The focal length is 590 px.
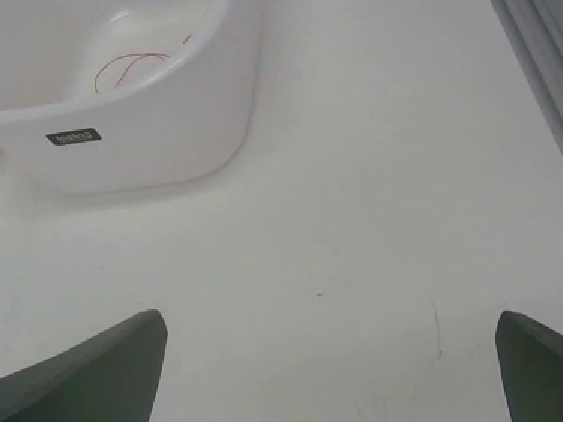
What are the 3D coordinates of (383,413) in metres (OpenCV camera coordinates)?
(0.072, 0.143, 0.400)

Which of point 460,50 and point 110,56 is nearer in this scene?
point 460,50

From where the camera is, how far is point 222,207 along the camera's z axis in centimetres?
55.1

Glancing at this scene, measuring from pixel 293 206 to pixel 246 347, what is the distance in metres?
0.136

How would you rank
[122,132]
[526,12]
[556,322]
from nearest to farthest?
1. [556,322]
2. [122,132]
3. [526,12]

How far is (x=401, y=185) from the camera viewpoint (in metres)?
0.508

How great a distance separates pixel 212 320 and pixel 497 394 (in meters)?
0.232

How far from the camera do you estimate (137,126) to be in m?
0.498

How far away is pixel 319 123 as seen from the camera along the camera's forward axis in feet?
1.900

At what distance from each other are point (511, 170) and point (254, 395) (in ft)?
0.921

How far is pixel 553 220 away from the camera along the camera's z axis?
44.7cm

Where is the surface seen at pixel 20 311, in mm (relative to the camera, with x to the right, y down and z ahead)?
(-238, 93, 548)

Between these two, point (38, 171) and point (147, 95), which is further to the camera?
point (38, 171)

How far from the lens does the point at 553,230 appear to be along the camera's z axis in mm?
442

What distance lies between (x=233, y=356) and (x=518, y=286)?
227mm

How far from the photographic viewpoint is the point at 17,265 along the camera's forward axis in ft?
1.914

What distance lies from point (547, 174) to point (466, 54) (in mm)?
167

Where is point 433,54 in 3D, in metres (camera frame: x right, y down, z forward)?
(0.153, -0.156, 0.591)

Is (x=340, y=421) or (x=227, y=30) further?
(x=227, y=30)

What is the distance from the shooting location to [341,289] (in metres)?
0.466

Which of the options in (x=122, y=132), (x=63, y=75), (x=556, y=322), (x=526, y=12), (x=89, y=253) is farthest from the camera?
(x=63, y=75)

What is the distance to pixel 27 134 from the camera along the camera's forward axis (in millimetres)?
510

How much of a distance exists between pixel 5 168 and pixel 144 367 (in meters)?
0.604
